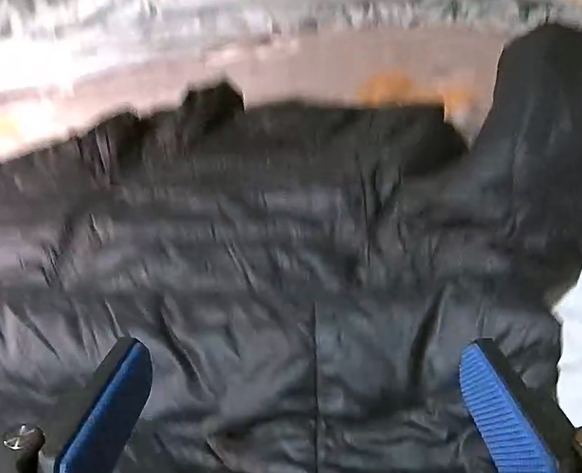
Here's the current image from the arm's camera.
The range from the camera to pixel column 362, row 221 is 28 cm.
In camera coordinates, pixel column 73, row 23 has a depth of 67 cm.
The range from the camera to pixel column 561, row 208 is 21 cm.
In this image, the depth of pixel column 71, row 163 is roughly 42 cm.
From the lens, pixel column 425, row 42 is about 61 cm away.
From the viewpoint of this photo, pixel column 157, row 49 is 67 cm away.
